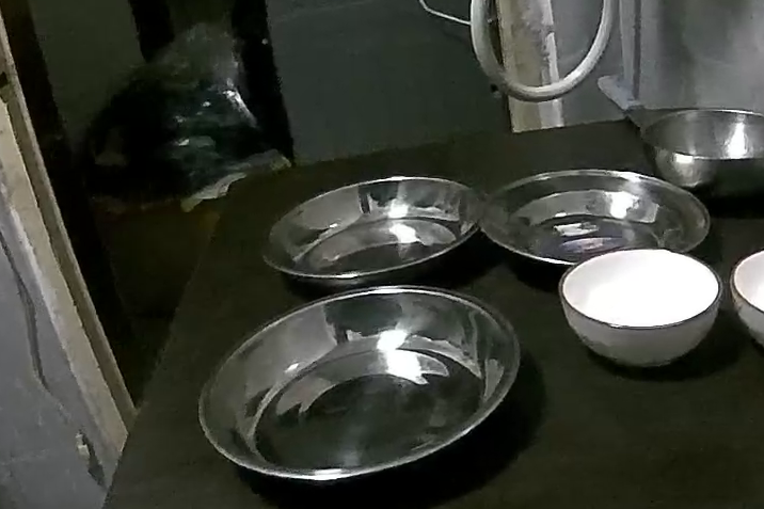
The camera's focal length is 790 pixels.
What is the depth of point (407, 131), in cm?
144.4
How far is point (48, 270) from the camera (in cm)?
108.0
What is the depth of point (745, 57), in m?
0.651
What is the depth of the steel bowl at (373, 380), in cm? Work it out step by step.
Actual size ≈ 17.1 cm
Edge pixels: (203, 428), (516, 337)
Size in the image = √((516 - 203)² + (428 - 337)²) = 326 px
Distance = focal length · actual size / size in the image = 790 · 17.1 / 326 = 41.4 cm
